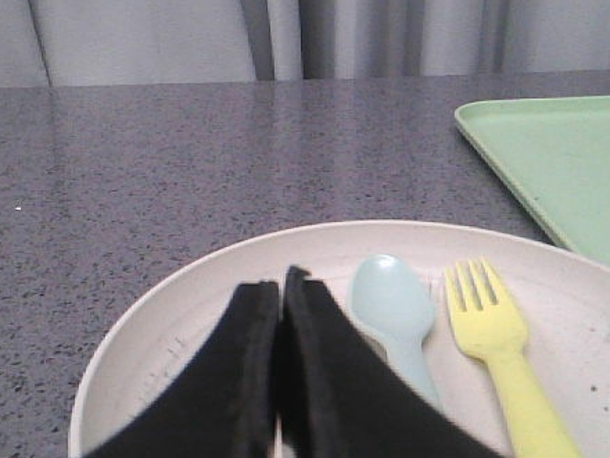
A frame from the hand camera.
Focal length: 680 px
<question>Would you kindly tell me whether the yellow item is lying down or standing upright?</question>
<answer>Lying down</answer>
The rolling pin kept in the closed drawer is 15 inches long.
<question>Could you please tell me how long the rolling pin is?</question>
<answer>The rolling pin is 15 inches long.</answer>
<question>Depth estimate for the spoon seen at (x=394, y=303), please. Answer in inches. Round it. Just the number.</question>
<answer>11</answer>
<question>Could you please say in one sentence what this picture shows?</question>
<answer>The picture shows a dark gripper in front of a pale round dish holding a blue spoon and a yellow fork on a speckled surface.</answer>
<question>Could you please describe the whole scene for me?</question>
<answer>A pale round plate or tray sits on a dark speckled surface, with a light blue spoon and a yellow fork lying in it. A light green tray-like object is partly visible on the right, and the dark, blurry gripper is at the bottom of the view.</answer>
